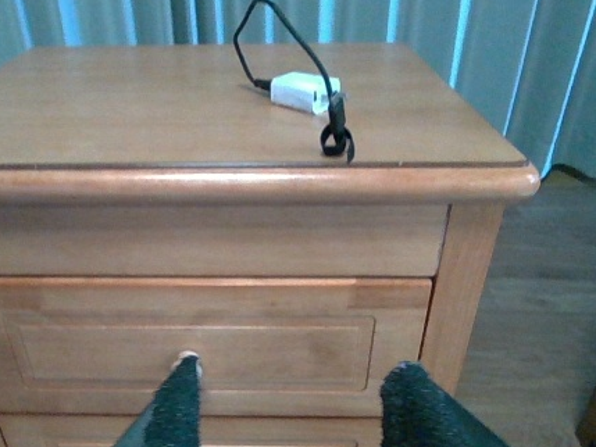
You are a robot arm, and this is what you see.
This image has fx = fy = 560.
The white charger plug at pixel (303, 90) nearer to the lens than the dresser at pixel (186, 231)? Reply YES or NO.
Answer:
NO.
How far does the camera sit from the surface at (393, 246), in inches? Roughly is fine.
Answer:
Approximately 16 in.
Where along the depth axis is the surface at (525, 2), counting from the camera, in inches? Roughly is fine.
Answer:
Approximately 51 in.
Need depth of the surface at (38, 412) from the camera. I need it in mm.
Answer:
Approximately 469 mm.
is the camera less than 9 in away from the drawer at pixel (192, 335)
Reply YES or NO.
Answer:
NO.
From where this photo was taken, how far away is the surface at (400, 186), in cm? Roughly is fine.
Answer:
Approximately 37 cm.
